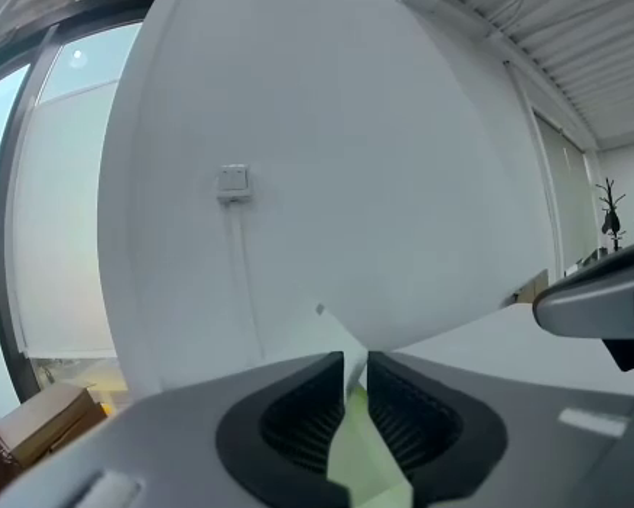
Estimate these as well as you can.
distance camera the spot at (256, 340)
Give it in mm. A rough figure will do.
557 millimetres
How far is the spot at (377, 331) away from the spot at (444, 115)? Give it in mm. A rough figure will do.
944 millimetres
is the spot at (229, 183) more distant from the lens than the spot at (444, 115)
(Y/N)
N
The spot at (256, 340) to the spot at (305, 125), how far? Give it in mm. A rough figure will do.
620 millimetres
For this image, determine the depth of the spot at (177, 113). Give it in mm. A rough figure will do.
521 millimetres
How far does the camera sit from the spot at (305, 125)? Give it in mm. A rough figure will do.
606 millimetres
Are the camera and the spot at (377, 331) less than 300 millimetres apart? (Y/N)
N
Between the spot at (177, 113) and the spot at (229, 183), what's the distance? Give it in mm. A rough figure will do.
280 millimetres
